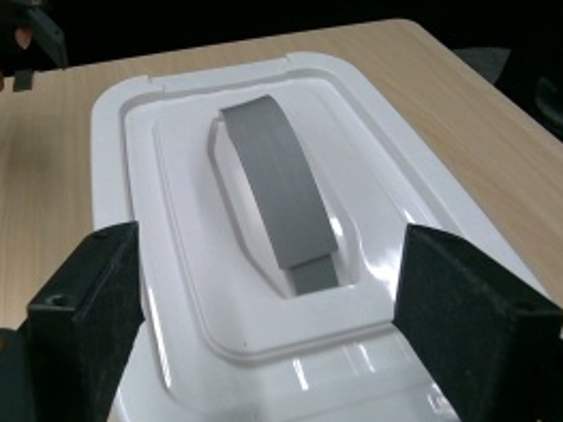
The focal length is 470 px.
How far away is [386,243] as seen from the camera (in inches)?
8.03

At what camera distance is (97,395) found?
0.071 metres

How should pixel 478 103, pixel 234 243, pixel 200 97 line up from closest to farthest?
pixel 234 243, pixel 200 97, pixel 478 103

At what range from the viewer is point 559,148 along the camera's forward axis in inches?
18.89

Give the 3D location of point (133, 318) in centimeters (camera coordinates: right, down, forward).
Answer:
(-3.0, 2.2, 9.1)

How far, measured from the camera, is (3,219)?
0.372 meters

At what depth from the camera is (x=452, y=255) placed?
3.44 inches

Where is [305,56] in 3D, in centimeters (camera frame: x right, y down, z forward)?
(1.4, -10.1, 31.0)

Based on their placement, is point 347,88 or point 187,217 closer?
point 187,217

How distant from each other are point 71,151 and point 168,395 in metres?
0.356

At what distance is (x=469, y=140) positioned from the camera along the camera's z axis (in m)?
0.482

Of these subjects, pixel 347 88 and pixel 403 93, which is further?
pixel 403 93

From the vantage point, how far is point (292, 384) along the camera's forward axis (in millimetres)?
161

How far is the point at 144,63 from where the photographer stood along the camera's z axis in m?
0.561

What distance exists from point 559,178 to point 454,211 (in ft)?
0.943

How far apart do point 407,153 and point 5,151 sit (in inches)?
15.26

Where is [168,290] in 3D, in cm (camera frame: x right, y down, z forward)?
(-4.6, 3.2, 18.2)

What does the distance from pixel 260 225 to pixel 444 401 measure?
0.312 ft

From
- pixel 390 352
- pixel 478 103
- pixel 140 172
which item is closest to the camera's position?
pixel 390 352

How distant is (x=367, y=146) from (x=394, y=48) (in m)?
0.405

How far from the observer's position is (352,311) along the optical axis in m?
0.179

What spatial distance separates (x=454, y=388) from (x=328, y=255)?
0.098 m

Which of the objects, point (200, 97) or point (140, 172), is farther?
point (200, 97)
